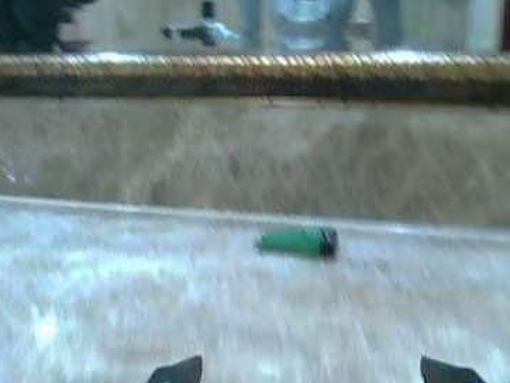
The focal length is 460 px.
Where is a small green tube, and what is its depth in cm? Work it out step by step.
Position in the image: (295, 241)
Opposite edges: (255, 243), (337, 243)
Apparent size = 337 - 255 = 82 px
Actual size ≈ 10.0 cm
Depth = focal length · actual size / apparent size = 460 · 10.0 / 82 = 56.1 cm
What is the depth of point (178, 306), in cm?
43.5
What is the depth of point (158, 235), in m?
0.613
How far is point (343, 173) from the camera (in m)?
0.641
